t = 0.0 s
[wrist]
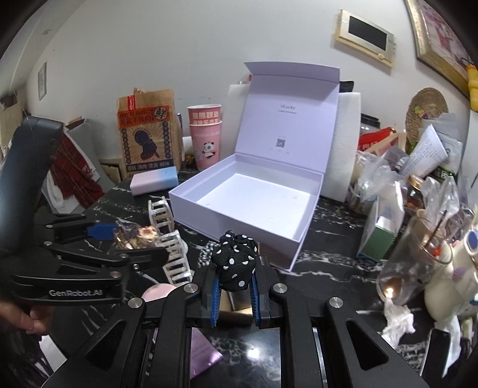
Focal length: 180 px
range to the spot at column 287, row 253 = 22.4 cm.
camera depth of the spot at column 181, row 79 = 60.3 cm.
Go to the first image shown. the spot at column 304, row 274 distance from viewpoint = 23.4 cm.
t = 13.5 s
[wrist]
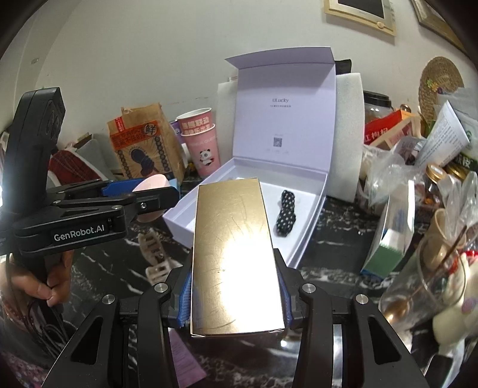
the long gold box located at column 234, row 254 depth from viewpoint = 9.5 cm.
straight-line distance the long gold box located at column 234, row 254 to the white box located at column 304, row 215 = 25.9 cm.
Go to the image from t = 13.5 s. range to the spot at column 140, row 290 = 25.4 cm.
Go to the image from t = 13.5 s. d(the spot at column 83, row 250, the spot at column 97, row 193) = 35.3 cm.
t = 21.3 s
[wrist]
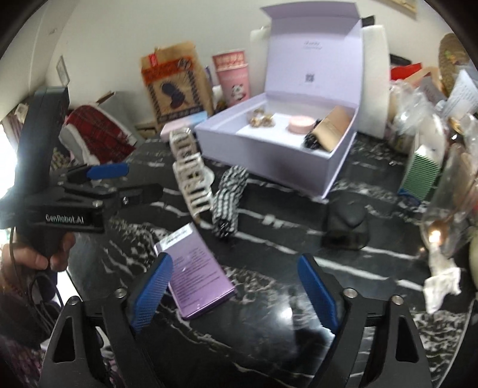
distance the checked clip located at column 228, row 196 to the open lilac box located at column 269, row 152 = 7.7 cm.
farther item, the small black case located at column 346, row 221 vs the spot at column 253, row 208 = The spot at column 253, row 208.
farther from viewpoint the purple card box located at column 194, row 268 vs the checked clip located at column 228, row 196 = The checked clip.
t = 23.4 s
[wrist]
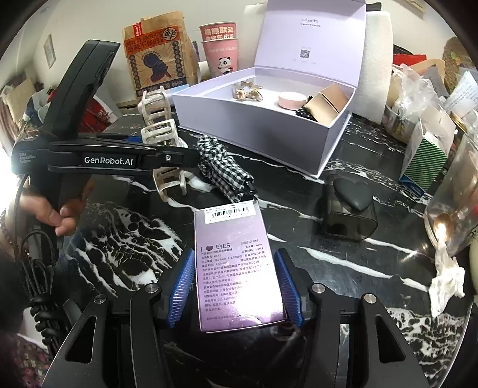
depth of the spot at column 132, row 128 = 30.7 cm.
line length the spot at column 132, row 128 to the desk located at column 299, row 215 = 34.5 cm.
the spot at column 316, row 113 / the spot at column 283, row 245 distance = 19.1 cm.
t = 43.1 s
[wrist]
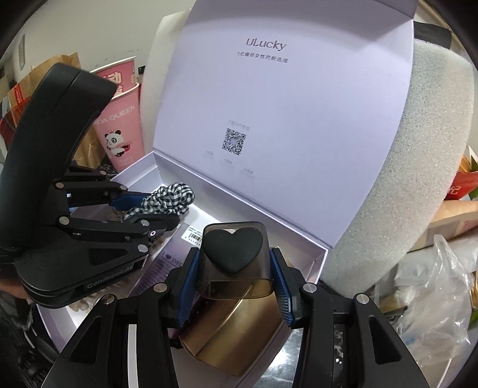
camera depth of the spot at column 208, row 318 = 11.0 cm.
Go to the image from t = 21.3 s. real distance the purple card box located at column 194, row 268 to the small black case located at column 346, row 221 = 14.4 cm.
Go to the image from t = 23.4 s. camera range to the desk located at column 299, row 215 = 15.0 cm.
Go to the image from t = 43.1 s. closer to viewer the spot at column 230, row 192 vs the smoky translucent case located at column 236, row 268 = The smoky translucent case located at column 236, row 268.
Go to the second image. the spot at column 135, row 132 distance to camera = 37.8 cm.
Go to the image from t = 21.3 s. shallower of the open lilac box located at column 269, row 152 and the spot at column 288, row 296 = The spot at column 288, row 296.
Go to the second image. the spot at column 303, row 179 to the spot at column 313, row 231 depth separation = 6.0 cm.
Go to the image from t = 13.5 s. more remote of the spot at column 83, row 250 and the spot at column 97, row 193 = The spot at column 83, row 250.
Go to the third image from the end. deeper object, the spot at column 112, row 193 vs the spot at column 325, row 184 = The spot at column 325, row 184.
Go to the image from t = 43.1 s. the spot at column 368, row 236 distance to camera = 11.6 cm.
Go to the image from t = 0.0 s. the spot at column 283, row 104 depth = 37.6 cm.
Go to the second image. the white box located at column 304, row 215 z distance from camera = 32.2 cm.
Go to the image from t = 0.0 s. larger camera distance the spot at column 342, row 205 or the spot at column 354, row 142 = The spot at column 342, row 205.
